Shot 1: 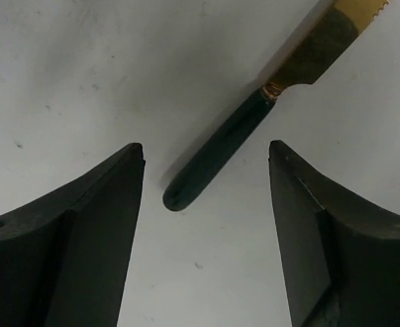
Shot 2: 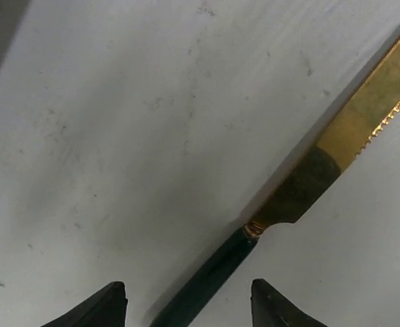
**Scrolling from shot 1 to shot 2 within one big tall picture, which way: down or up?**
up

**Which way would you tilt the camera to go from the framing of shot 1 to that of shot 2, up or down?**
up

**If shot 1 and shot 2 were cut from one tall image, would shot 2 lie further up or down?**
up

